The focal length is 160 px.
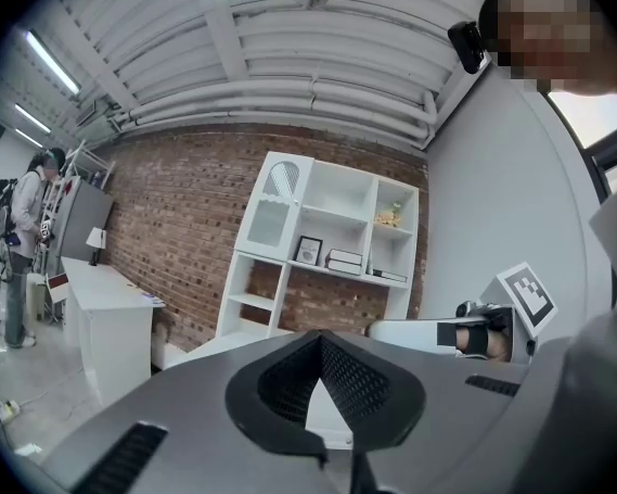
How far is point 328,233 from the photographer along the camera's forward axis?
111.1cm

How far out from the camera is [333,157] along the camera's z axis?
1317 mm

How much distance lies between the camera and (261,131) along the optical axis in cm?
139.6

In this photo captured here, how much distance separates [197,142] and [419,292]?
255.1cm

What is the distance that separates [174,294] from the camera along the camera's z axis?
1.121 meters

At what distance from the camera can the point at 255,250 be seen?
84.7 centimetres

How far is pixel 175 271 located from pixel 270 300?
35.14 inches

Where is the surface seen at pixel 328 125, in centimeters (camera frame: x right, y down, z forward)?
(17.9, -119.8, 138.4)

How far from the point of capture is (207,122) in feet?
4.778

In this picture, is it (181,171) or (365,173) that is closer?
(365,173)

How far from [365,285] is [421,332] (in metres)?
1.076

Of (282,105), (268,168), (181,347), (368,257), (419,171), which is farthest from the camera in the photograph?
(419,171)

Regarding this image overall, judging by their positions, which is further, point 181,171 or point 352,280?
point 181,171

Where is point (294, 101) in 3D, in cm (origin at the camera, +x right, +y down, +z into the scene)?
(-13.3, -122.5, 111.1)

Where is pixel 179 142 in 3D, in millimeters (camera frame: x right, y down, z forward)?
(-1486, -1186, 1419)

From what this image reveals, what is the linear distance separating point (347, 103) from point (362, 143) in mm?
407

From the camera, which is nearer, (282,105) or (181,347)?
(181,347)

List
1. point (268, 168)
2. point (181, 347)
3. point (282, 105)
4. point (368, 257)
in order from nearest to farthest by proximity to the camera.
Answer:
point (368, 257) → point (268, 168) → point (181, 347) → point (282, 105)

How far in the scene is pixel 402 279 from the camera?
2.697 ft

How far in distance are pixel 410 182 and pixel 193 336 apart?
7.408ft

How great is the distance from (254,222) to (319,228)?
1.461 ft

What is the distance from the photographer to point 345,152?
132.9 centimetres

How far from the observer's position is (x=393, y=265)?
1024 millimetres
